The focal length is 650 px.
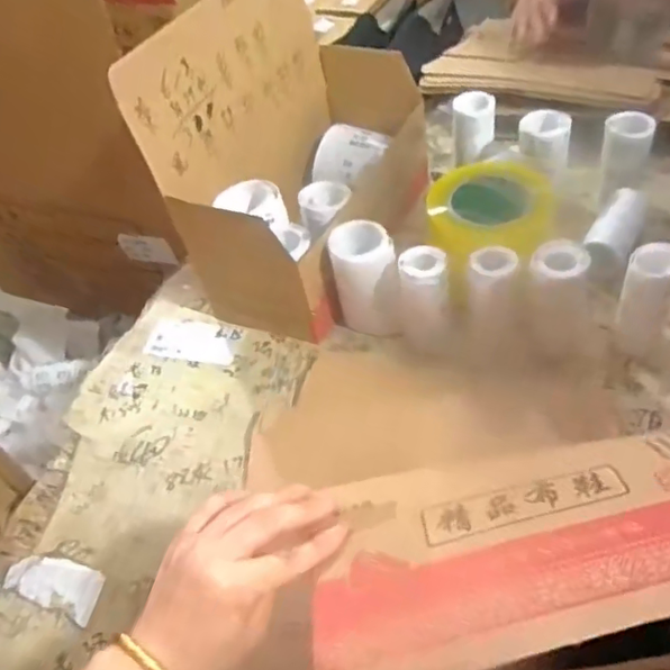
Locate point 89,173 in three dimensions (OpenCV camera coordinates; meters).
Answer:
(-0.510, -0.332, 1.463)

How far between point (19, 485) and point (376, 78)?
58.4cm

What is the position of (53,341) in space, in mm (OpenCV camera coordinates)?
(-467, 16, 1139)

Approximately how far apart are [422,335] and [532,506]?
0.936 ft

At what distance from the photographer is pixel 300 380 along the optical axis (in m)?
0.639

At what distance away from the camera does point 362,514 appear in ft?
1.329

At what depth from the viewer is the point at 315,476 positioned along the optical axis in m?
0.549

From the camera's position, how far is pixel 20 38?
131.0 cm

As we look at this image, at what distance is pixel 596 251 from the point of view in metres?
0.650

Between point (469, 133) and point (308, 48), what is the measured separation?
21.0 cm

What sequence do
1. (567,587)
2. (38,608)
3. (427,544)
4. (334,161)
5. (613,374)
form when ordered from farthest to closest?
(334,161) → (613,374) → (38,608) → (427,544) → (567,587)

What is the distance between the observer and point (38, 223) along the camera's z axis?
145.2 cm

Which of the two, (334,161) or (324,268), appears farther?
(334,161)

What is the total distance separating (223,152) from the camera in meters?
0.682

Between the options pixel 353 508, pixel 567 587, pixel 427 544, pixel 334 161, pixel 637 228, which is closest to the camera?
pixel 567 587

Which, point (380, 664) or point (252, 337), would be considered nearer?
point (380, 664)

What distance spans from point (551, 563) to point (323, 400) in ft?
1.020

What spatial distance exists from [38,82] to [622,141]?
1.130m

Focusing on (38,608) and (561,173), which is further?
(561,173)

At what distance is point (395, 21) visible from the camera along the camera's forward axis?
1156mm

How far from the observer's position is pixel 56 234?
1470 millimetres

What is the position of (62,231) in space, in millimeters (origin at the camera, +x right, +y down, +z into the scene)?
(-576, -214, 1478)

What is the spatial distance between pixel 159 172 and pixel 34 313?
0.630 meters
